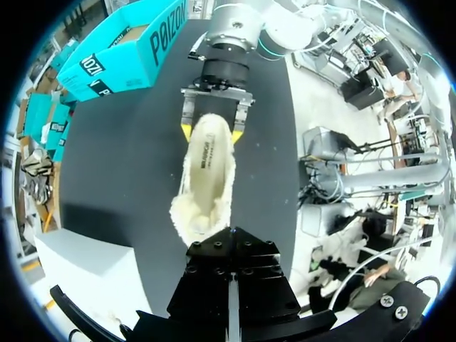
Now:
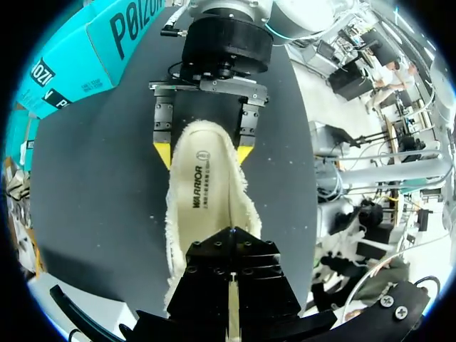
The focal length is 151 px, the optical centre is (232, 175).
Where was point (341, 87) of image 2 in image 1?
[352, 96]
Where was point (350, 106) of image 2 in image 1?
[361, 115]
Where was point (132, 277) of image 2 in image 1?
[144, 224]
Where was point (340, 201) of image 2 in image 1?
[341, 204]
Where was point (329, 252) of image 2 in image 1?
[329, 256]
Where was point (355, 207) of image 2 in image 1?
[356, 212]
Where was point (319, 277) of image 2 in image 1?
[317, 281]
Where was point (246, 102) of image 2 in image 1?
[239, 103]
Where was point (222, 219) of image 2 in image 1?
[218, 178]
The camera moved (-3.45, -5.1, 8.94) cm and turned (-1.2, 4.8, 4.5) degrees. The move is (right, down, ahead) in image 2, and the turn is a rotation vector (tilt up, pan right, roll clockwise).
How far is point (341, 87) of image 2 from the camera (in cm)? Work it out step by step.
In image 1: (352, 96)
Lens distortion: too large to triangulate
Depth by eye ≈ 129.2 cm
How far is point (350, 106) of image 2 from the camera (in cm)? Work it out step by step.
In image 1: (361, 115)
Lens distortion: too large to triangulate
Depth by eye ≈ 166.2 cm
